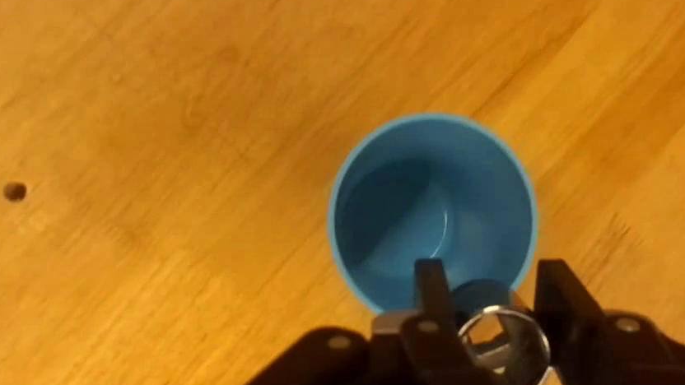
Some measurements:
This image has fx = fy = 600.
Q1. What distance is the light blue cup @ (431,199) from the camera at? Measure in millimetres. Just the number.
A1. 282

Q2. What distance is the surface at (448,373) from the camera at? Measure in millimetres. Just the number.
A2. 99

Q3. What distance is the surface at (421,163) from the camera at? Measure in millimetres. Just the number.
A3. 273

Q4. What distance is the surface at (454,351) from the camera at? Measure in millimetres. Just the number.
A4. 113

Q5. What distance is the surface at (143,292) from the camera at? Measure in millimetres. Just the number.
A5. 277

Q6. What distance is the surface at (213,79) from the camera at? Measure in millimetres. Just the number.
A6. 284

